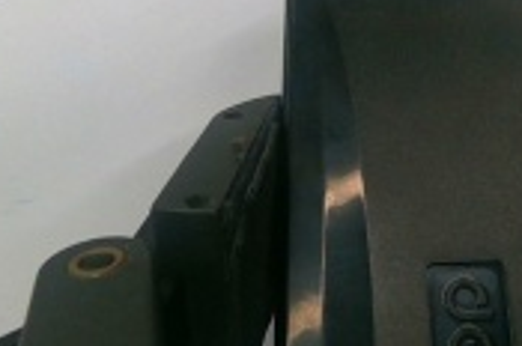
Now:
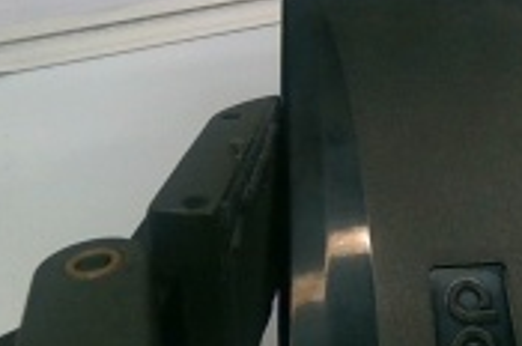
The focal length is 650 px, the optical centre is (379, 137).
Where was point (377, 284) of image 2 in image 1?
moved
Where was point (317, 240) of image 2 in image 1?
moved
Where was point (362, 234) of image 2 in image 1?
moved
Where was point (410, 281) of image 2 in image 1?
moved
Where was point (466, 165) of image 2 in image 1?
moved
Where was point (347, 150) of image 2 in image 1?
moved
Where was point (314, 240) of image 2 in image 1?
moved
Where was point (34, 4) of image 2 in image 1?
out of view
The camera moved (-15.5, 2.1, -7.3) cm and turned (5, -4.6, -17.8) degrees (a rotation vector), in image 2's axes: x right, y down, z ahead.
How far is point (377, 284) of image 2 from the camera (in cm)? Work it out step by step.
Match in image 1: it moved, so can't triangulate
Estimated depth: about 7.7 cm
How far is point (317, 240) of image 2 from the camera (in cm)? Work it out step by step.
Match in image 1: it moved, so can't triangulate
Estimated depth: about 8.0 cm
